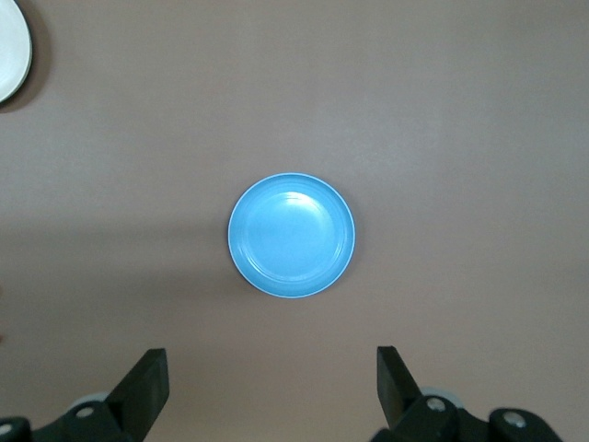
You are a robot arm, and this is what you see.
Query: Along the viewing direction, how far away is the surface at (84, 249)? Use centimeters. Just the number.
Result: 58.3
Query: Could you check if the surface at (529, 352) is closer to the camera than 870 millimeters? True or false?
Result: true
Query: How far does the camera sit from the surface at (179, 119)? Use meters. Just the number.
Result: 0.559
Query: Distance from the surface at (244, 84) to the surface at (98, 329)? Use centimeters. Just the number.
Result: 47.4
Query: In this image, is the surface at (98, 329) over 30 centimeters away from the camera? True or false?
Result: true
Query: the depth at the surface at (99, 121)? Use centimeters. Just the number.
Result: 56.0
